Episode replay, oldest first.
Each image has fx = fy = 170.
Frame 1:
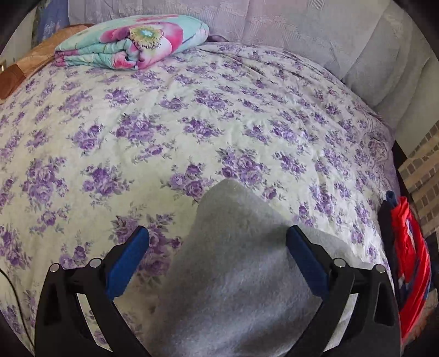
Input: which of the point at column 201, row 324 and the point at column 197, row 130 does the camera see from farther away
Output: The point at column 197, row 130
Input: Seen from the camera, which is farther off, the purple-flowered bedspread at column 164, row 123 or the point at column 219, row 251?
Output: The purple-flowered bedspread at column 164, row 123
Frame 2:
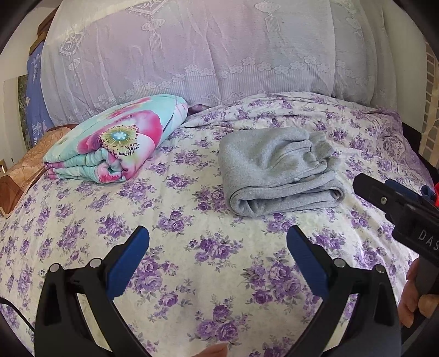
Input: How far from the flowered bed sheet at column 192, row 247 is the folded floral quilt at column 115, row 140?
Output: 0.255 m
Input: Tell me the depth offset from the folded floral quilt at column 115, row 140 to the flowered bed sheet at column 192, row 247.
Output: -0.079 m
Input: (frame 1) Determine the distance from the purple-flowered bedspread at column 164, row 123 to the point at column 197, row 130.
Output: 0.052 m
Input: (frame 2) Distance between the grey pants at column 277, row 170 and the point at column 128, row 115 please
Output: 0.408 m
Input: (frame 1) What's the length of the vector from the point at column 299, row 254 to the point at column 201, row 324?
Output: 0.071 m
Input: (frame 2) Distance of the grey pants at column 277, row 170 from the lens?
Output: 0.266 m
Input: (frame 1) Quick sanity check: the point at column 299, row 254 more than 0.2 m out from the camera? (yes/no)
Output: No
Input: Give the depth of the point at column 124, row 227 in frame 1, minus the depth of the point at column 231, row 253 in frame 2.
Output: -0.058 m
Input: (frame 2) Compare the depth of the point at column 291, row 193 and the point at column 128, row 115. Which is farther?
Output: The point at column 128, row 115
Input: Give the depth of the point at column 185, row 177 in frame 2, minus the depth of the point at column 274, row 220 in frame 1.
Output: 0.233 m
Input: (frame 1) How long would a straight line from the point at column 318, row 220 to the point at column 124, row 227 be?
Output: 0.257 m
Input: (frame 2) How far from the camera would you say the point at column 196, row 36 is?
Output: 0.455 m
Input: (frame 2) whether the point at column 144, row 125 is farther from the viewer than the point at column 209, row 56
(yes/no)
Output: No
